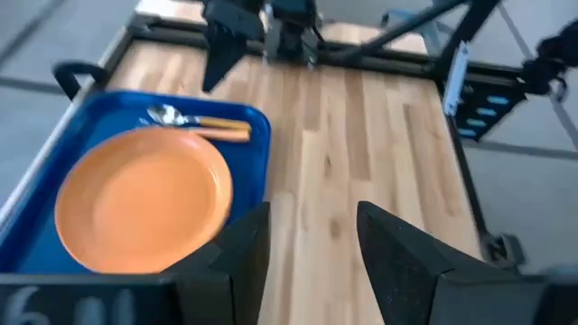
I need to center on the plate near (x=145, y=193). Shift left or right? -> left
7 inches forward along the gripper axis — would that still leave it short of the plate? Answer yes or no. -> Yes.
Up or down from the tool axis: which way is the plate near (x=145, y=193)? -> Down.
